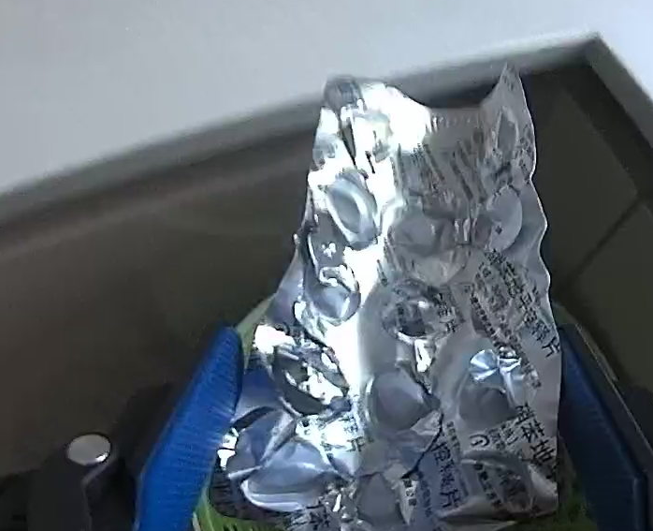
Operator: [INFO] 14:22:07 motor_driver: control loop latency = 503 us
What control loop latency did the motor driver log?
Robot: 503 us
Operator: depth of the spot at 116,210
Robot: 0.244 m
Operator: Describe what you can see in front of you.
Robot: A crumpled silver foil blister sheet with printed writing is between my blue gripper fingers. Behind it are a dark brownish area and a plain white surface with an edge running across the upper part of the view.
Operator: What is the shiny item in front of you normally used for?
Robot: Packaging pills or tablets
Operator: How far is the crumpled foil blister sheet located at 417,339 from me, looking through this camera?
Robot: 0.115 m
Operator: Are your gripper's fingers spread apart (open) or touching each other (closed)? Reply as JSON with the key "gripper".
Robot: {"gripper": "open"}
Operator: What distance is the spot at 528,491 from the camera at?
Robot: 0.095 m
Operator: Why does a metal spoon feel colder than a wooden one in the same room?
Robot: Metal conducts heat away from your hand faster than wood does.
